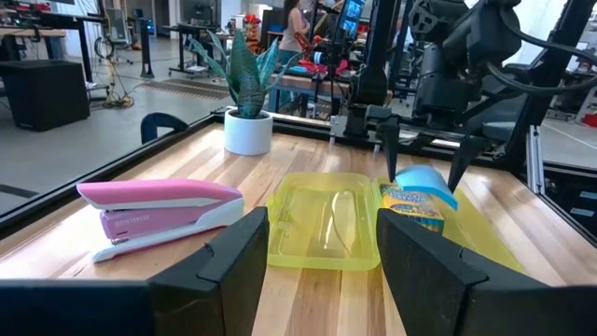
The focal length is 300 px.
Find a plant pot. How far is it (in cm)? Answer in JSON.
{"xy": [247, 132], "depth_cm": 58.6}
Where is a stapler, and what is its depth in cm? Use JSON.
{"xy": [156, 210], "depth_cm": 31.9}
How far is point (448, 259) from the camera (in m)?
0.069
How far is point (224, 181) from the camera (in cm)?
49.5
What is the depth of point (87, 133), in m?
2.743
